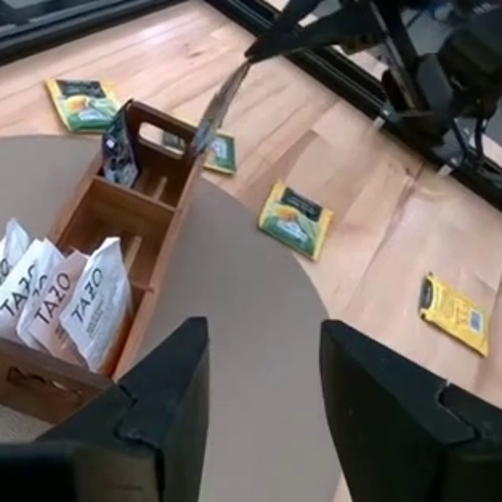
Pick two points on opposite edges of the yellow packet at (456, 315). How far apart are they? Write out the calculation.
True span ≈ 7.6 cm
Edge pixels: (422, 293), (486, 335)
Span in pixels = √((486 − 422)² + (335 − 293)²) = 77 px
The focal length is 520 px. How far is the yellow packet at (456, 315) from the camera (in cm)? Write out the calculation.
Distance from the camera = focal length × true span / span in pixels = 520 × 7.6 / 77 = 51.3 cm
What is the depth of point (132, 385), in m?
0.075
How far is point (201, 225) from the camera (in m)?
0.454
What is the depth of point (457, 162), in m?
0.673
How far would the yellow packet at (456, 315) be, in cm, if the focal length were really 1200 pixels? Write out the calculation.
Distance from the camera = focal length × true span / span in pixels = 1200 × 7.6 / 77 = 118.4 cm
